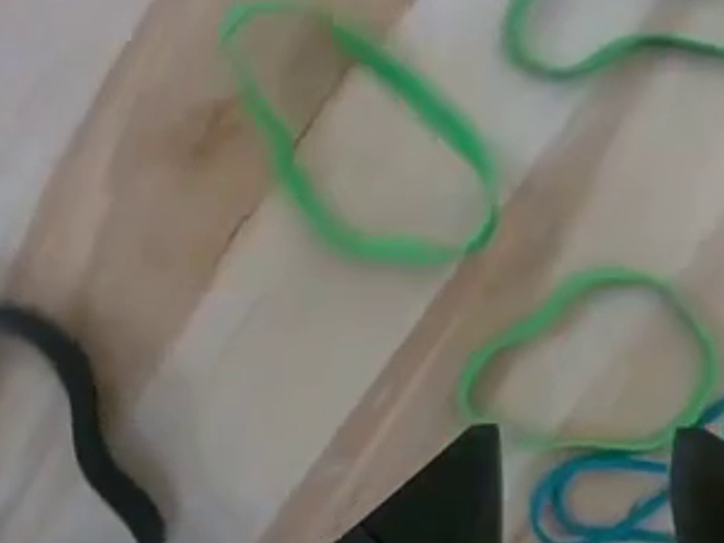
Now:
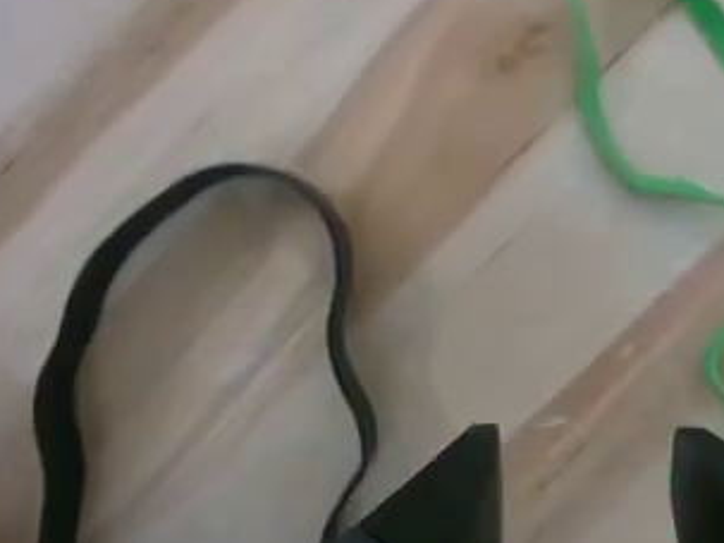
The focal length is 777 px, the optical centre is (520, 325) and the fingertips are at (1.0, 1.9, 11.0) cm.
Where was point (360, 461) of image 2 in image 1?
out of view
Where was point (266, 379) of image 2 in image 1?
[34, 496]
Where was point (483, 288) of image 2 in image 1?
[234, 366]
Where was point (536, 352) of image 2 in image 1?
[298, 416]
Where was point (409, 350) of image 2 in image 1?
[177, 440]
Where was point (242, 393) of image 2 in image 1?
[14, 514]
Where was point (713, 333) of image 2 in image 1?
[458, 369]
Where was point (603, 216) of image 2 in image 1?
[331, 278]
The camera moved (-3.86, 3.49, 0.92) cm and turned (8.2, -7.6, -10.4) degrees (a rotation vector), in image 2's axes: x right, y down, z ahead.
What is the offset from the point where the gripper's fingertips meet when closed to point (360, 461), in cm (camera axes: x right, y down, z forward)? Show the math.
In image 1: out of view, so can't triangulate
Depth: about 18.3 cm
Right of the camera = (x - centre x) * depth / focal length = (360 - 520) * 18.3 / 777 = -3.8 cm
Down from the camera = (y - centre y) * depth / focal length = (461 - 325) * 18.3 / 777 = 3.2 cm
From the fingertips = (right, down, depth) - fingertips = (-3.8, 3.2, 18.3) - (1.0, 1.9, 11.0) = (-4.8, 1.3, 7.3) cm
Between the fingers? no
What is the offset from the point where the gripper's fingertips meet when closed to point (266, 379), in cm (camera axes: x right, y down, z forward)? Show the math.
In image 1: (34, 496)
Lens distortion: small
Without the rotation = (34, 496) rotated by (-8.2, 7.6, 10.4) degrees = (123, 520)
Disparity in x = 123 - 266 = -143 px
Pixels from centre = 123 - 520 = -397 px
Depth = (focal length * move right - pixels from centre * move ahead) / disparity = (777 * (-3.86) - (-397) * 0.92) / (-143) = (-2999.22 - (-365.24)) / (-143) = -2633.98 / (-143) = 18.4 cm
Right of the camera = (x - centre x) * depth / focal length = (266 - 520) * 18.4 / 777 = -6.0 cm
Down from the camera = (y - centre y) * depth / focal length = (379 - 325) * 18.4 / 777 = 1.3 cm
From the fingertips = (right, down, depth) - fingertips = (-6.0, 1.3, 18.4) - (1.0, 1.9, 11.0) = (-7.0, -0.6, 7.4) cm
Between the fingers? no
